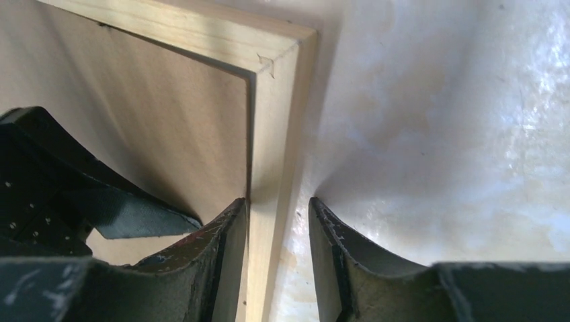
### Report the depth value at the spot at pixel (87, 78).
17.9 cm.

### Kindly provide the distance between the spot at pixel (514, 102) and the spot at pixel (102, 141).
24.5 cm.

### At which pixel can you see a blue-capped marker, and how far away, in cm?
The camera can't see the blue-capped marker from here.

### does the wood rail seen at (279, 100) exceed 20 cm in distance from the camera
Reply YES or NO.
NO.

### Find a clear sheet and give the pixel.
I can't tell, because I don't see any clear sheet.

